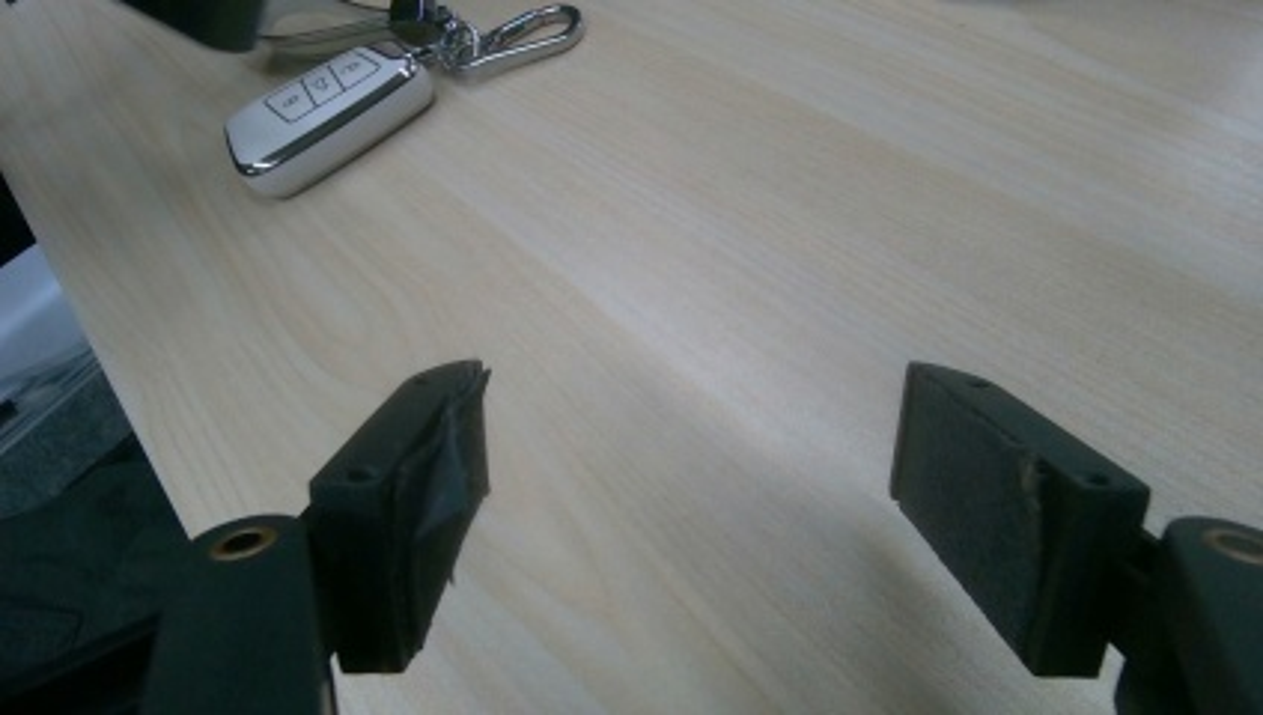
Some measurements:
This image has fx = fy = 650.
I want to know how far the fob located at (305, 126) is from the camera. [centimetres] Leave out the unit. 20.1
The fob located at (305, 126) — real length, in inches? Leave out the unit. 2.6
